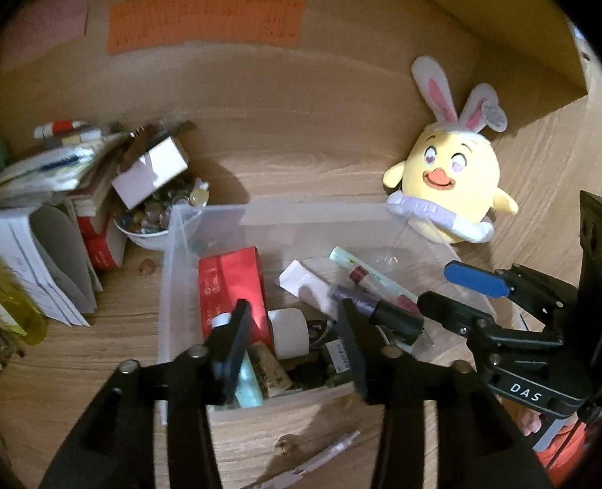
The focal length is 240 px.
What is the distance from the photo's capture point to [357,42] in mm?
214

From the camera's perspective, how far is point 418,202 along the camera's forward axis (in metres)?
0.286

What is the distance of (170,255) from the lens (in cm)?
14.6

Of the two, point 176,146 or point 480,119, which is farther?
point 480,119

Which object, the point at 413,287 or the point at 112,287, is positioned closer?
the point at 112,287

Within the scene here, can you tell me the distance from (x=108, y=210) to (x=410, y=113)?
0.417 m

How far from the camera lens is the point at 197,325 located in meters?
0.176

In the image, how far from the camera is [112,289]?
0.632 ft

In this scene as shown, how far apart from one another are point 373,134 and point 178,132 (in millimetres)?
263

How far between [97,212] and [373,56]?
1.165 feet

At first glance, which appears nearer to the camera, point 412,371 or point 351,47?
point 412,371

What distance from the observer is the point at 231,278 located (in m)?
0.196

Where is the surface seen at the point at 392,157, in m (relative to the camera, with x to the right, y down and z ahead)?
(0.153, -0.144, 0.364)

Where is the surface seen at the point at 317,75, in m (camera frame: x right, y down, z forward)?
(0.020, -0.199, 0.237)

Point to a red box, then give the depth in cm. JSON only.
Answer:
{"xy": [233, 289], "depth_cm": 19.1}

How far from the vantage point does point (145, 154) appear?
172 mm

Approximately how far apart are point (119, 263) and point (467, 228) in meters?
0.402

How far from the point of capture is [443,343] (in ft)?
0.716
